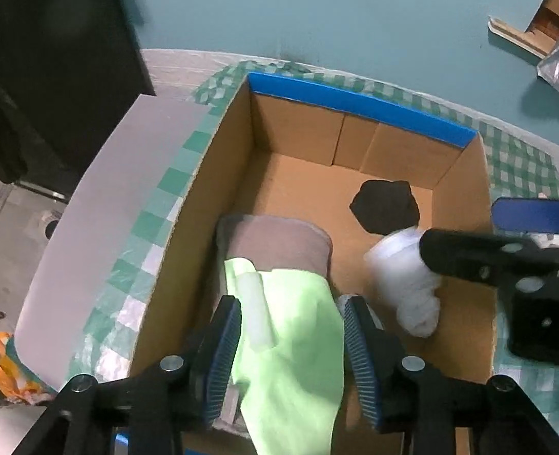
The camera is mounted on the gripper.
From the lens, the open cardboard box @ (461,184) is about 26.4 centimeters away.
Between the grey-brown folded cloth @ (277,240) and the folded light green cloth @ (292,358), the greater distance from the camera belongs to the grey-brown folded cloth.
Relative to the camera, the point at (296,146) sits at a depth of 33.7 centimeters.
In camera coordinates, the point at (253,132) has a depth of 33.2 centimeters.
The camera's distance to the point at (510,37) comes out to 50.3 centimeters.
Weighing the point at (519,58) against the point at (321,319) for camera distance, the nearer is the point at (321,319).
